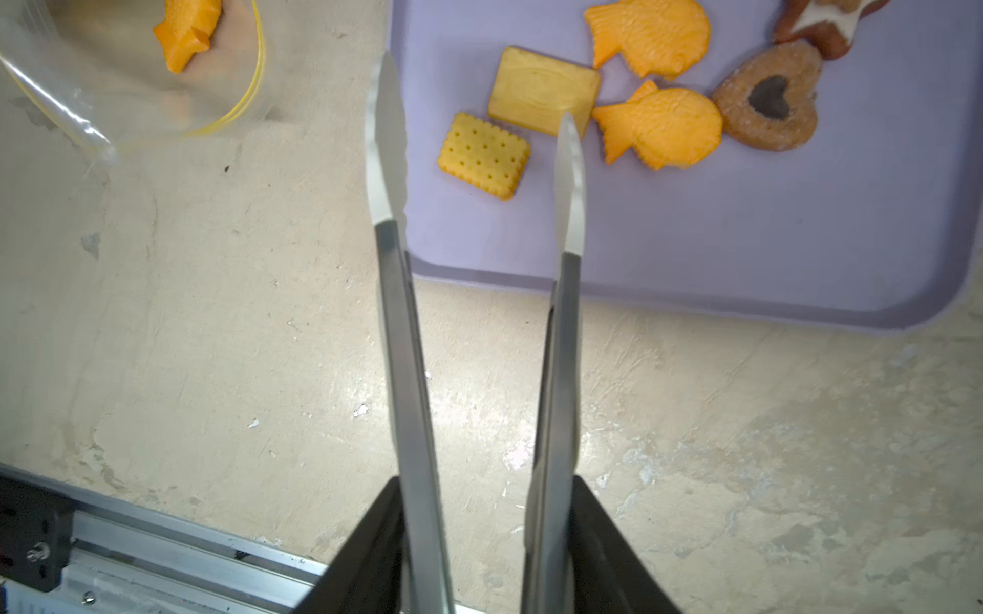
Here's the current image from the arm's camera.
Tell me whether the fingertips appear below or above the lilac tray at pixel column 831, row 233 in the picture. In the picture, the fingertips are below the lilac tray at pixel column 831, row 233.
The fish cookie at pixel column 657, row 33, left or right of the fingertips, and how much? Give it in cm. It's 8.6 centimeters right.
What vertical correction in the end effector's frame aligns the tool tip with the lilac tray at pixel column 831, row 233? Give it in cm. It's 3.6 centimeters up.
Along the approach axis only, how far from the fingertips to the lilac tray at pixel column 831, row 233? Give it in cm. Roughly 12.4 centimeters.
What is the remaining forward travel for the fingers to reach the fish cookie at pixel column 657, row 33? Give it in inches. Something like 6.1 inches.
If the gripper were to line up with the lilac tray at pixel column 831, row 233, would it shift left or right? Right, as far as I can tell.
